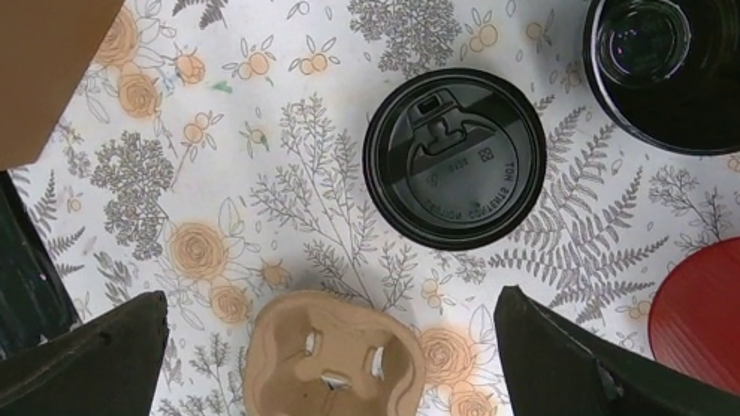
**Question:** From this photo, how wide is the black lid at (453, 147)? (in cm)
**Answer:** Maybe 9cm.

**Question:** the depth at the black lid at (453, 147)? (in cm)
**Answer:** About 31cm.

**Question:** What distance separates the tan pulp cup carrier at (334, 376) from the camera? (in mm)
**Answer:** The tan pulp cup carrier at (334, 376) sits about 391mm away.

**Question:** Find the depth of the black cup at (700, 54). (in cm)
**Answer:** 29cm, roughly.

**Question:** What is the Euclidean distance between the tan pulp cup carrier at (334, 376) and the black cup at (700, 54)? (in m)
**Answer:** About 0.28m apart.

